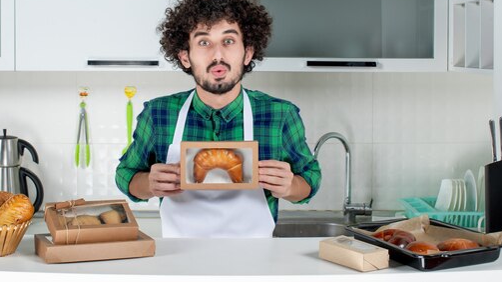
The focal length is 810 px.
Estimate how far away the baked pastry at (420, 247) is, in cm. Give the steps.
Opposite edges: (406, 246), (439, 250)
True span: about 6.3 cm
Span in pixels = sqrt((439 - 406)^2 + (250 - 246)^2) = 33 px
Depth = focal length * true span / span in pixels = 810 * 6.3 / 33 = 154.6 cm
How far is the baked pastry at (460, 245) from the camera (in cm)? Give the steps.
Opposite edges: (437, 247), (477, 244)
True span: about 7.7 cm
Span in pixels = sqrt((477 - 437)^2 + (247 - 244)^2) = 40 px
Depth = focal length * true span / span in pixels = 810 * 7.7 / 40 = 155.9 cm
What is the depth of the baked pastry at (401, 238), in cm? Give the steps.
Opposite edges: (388, 239), (416, 239)
True span: about 5.5 cm
Span in pixels = 416 - 388 = 28 px
Depth = focal length * true span / span in pixels = 810 * 5.5 / 28 = 159.1 cm
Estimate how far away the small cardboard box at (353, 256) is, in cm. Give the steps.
Opposite edges: (319, 243), (389, 264)
True span: about 13.8 cm
Span in pixels = sqrt((389 - 319)^2 + (264 - 243)^2) = 73 px
Depth = focal length * true span / span in pixels = 810 * 13.8 / 73 = 153.1 cm
